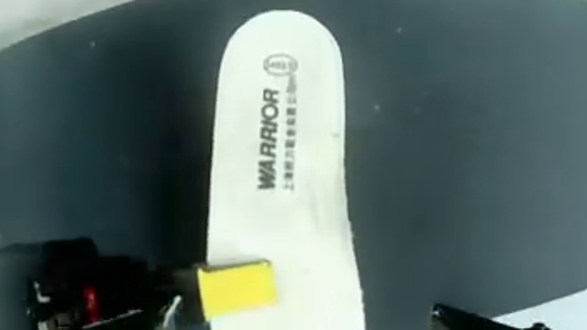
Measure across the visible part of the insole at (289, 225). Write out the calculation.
True size ≈ 7.4 cm
Edge pixels: (207, 233), (350, 220)
Apparent size = √((350 - 207)² + (233 - 220)²) = 144 px
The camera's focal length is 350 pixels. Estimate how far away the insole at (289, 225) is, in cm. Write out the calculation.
Distance = focal length · true size / apparent size = 350 · 7.4 / 144 = 18.0 cm
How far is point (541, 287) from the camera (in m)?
0.349
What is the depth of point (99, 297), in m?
0.156
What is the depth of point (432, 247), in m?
0.341
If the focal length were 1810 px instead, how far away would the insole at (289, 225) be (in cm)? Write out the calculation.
Distance = focal length · true size / apparent size = 1810 · 7.4 / 144 = 93.0 cm
